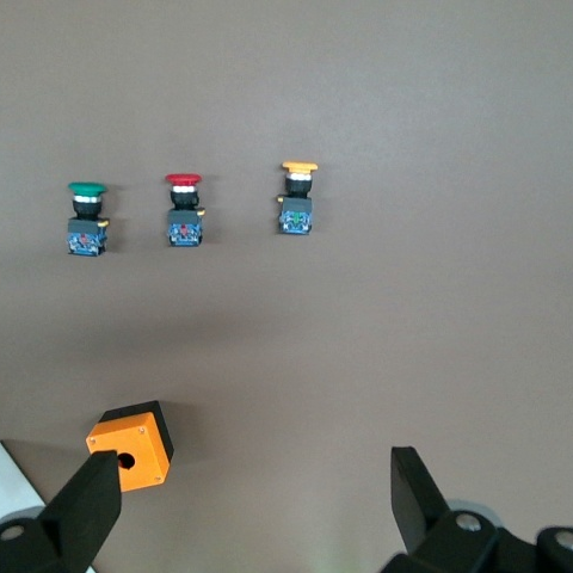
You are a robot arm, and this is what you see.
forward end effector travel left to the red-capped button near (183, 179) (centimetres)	34.7
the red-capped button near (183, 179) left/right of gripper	left
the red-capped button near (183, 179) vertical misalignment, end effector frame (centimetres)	up: 13.7
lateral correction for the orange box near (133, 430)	left
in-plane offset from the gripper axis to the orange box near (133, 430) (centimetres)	left: 15.9, down: 14.2
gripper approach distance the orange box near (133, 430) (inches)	13.6
